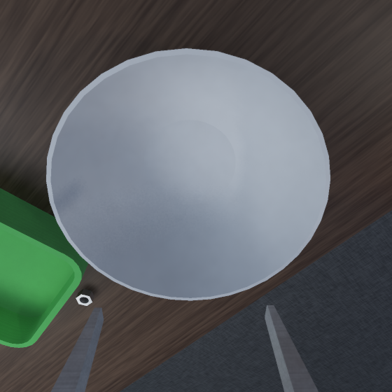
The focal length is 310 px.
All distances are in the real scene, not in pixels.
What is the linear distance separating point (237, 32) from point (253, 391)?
2.11 m

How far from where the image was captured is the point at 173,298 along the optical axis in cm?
26.7

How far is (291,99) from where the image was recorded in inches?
7.46

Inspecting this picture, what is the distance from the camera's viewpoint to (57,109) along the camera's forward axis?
0.26 metres

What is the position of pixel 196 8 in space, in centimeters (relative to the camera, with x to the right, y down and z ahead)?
(0.0, -13.3, 22.3)

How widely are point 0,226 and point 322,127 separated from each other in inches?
11.21

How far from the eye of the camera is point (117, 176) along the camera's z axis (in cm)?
27.0

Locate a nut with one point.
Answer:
(84,296)

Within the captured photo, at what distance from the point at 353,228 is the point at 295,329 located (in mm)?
1492

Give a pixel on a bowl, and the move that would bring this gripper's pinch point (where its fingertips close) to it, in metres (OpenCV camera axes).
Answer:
(187, 174), offset (-0.003, -0.068, 0.148)

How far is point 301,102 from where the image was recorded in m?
0.19

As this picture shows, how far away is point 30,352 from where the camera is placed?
16.05 inches

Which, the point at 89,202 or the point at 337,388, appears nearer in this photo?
the point at 89,202

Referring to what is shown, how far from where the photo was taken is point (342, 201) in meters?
0.30

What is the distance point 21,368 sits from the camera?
0.42 meters

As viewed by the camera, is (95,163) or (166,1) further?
(95,163)

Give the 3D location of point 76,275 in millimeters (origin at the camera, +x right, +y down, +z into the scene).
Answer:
(-111, 74, 293)

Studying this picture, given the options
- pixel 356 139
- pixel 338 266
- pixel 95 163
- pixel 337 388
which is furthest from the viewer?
pixel 337 388

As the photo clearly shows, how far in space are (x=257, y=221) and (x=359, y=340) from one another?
1.75 metres
